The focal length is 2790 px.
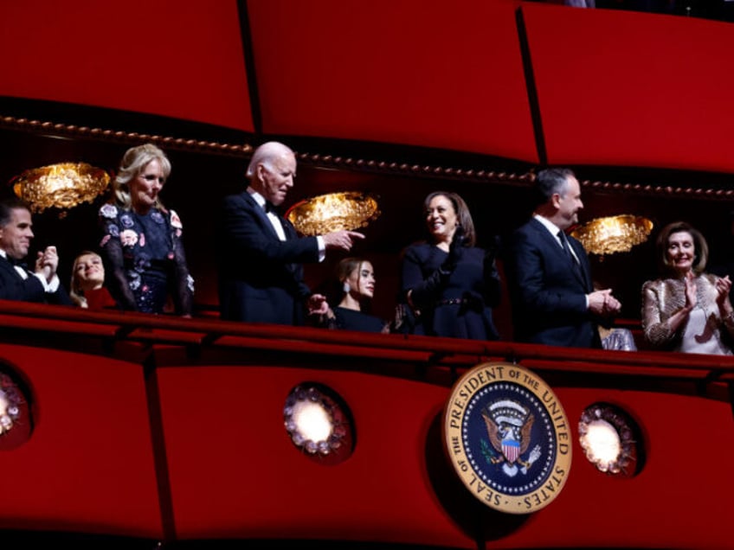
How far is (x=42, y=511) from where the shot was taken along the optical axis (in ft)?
30.4

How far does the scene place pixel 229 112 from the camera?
13.7 metres

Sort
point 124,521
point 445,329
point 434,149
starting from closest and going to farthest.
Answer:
point 124,521 < point 445,329 < point 434,149

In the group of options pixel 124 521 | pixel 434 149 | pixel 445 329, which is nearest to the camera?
pixel 124 521

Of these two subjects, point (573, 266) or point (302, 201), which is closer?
point (573, 266)

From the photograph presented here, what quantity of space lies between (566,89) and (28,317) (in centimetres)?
635

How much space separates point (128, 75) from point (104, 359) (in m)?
3.55

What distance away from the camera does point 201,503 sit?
9805 millimetres

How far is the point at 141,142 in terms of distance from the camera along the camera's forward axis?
13633 millimetres

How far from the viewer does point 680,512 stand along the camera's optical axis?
11.5 metres

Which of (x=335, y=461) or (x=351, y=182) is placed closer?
(x=335, y=461)

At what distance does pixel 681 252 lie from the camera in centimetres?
1265

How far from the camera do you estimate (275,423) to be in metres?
10.4

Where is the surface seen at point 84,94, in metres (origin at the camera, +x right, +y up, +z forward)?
(-1.31, 0.84, 12.95)

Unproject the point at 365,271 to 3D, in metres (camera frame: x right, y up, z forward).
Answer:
(-0.01, 0.01, 13.34)

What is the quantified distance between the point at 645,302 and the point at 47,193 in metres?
3.28

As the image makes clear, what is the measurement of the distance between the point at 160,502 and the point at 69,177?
14.7 ft

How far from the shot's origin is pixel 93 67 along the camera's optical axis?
1310cm

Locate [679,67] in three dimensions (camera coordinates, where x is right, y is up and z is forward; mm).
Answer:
(1777, 1177, 15828)

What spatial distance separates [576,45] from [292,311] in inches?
197

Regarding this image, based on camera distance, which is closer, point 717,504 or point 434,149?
point 717,504

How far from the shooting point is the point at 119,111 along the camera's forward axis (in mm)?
13078

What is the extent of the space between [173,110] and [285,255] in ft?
9.52
